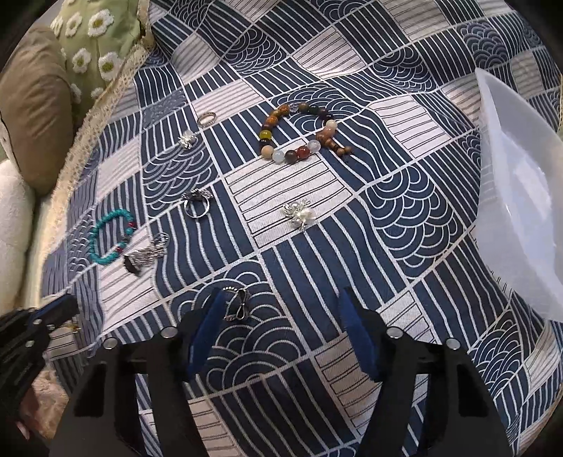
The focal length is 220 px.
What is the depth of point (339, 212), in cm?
14.1
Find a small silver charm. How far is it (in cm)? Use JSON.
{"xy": [298, 211], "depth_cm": 14.5}
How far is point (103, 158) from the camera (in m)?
0.21
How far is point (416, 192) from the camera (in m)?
0.14
